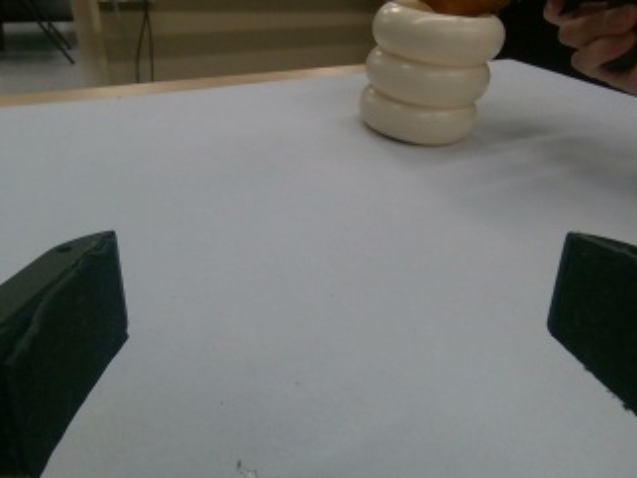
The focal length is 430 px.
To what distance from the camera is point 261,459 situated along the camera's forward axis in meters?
0.145

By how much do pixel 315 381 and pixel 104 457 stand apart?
0.079 metres

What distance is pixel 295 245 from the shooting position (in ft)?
0.796

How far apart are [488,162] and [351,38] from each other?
157.5 cm

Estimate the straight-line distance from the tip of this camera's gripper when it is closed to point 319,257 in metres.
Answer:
0.125

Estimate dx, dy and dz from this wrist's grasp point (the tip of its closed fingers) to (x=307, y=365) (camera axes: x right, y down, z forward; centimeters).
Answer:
(-0.7, 5.0, 6.6)

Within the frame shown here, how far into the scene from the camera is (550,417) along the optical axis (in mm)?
173

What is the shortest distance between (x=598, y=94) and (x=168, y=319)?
1.968 feet

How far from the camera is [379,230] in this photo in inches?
10.47

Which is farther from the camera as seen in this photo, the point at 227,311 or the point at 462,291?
the point at 462,291

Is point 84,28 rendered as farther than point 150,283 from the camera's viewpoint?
Yes

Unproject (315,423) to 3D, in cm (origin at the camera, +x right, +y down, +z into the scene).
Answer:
(-0.1, 6.8, 15.8)

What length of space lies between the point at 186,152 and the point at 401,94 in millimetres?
178

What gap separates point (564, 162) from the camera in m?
0.383

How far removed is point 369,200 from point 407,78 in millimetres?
119

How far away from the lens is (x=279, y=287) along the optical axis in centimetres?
21.4

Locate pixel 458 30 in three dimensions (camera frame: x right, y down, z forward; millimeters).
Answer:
(101, -151, 319)

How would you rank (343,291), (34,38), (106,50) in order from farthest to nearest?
(34,38) → (106,50) → (343,291)

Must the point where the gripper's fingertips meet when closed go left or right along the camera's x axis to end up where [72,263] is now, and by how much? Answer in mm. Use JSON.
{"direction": "left", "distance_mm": 45}

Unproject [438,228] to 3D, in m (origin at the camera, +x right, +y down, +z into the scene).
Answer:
(0.075, -0.007, 0.275)

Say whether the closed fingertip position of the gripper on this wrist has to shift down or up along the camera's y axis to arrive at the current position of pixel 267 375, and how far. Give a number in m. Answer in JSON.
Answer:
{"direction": "down", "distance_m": 0.053}

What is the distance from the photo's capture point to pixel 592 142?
429 mm

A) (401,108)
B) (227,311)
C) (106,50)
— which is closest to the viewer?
(227,311)

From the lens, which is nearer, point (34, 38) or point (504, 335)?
point (504, 335)

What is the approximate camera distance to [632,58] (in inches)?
12.94

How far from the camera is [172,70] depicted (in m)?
1.518

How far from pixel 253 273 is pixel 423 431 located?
4.20 inches
